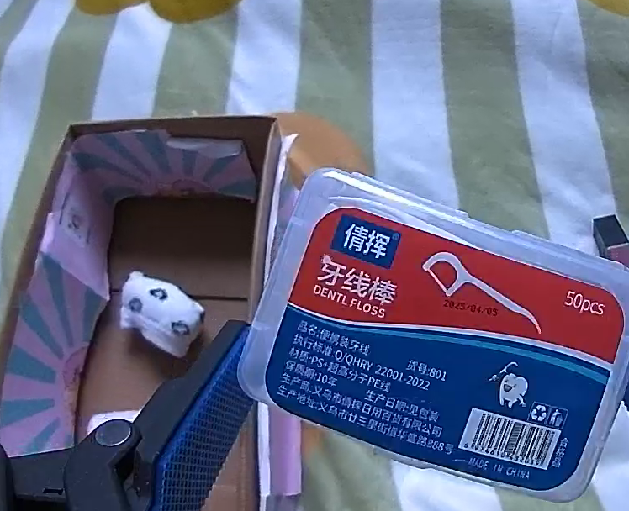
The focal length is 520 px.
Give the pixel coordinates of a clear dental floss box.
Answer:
(451, 330)

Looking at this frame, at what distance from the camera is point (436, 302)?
0.09m

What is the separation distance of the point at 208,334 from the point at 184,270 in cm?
5.5

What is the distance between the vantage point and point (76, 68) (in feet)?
1.55

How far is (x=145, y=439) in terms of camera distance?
3.21 inches

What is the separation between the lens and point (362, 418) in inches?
3.62

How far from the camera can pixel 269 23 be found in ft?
1.56

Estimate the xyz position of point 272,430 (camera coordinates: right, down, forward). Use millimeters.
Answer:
(-29, 105, 299)

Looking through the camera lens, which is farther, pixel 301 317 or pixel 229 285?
pixel 229 285

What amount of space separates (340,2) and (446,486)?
1.434 ft

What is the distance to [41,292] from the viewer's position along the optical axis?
0.32m

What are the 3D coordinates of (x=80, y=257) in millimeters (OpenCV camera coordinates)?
(-178, 6, 363)

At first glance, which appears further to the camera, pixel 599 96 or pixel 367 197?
pixel 599 96

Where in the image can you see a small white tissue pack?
(161, 309)

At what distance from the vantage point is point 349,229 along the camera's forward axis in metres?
0.10

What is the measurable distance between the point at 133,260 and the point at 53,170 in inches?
4.06

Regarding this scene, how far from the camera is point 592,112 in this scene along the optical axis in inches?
16.24

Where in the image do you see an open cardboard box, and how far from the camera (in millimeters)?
(173,351), 357 millimeters

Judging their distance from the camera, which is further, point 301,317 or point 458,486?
point 458,486

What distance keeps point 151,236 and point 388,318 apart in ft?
1.18
